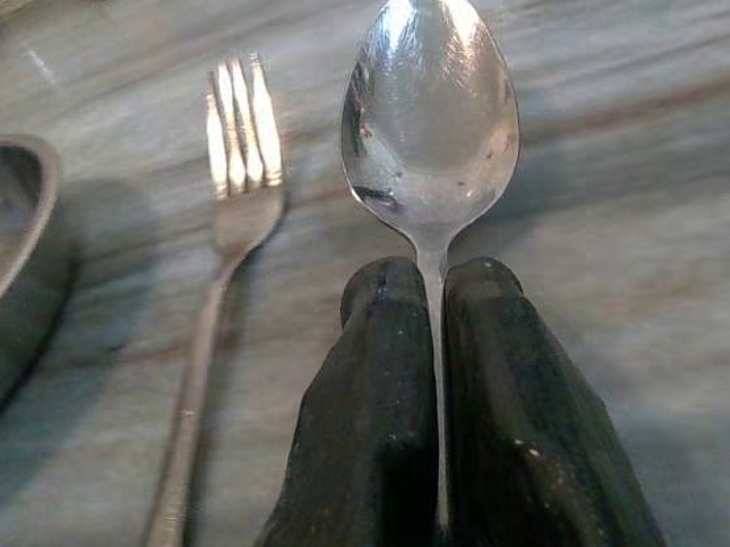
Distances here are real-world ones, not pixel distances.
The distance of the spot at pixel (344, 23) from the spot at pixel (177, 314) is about 15 cm.
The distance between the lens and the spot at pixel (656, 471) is 8 cm.
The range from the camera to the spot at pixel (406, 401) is 6 cm.
